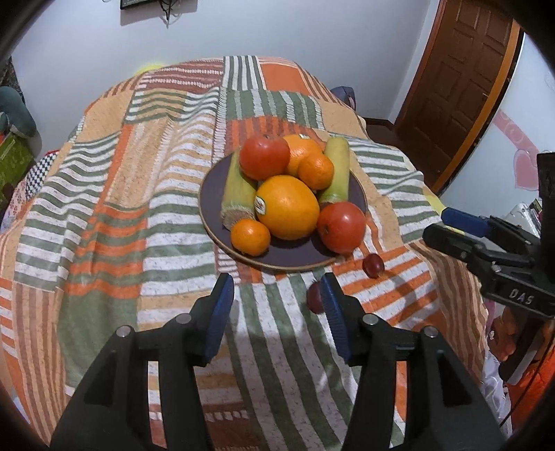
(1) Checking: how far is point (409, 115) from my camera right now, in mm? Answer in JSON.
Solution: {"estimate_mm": 1591}
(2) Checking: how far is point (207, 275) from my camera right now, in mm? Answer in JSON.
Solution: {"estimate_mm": 179}
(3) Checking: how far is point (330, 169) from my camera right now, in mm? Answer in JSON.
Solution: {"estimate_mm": 201}
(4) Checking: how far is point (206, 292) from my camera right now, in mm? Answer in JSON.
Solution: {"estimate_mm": 169}
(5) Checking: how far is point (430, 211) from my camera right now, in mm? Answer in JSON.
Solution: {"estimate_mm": 282}
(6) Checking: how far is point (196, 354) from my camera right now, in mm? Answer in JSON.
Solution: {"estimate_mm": 63}
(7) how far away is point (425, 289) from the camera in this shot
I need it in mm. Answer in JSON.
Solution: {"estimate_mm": 186}
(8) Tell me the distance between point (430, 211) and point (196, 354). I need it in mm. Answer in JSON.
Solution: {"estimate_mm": 360}
